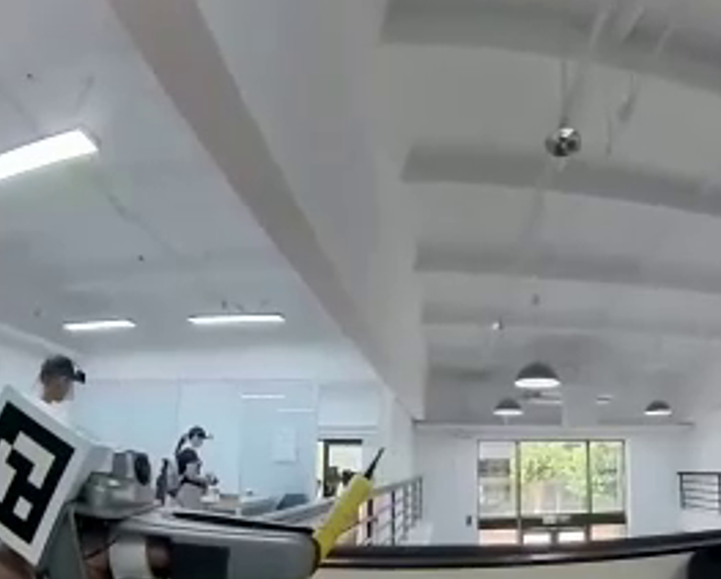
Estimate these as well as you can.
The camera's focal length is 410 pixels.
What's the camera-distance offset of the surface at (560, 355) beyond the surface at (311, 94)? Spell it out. four hundred twenty-five centimetres
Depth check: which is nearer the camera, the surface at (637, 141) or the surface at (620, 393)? the surface at (637, 141)
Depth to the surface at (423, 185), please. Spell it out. four hundred three centimetres
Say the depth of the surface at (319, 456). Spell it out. five hundred fifty-seven centimetres
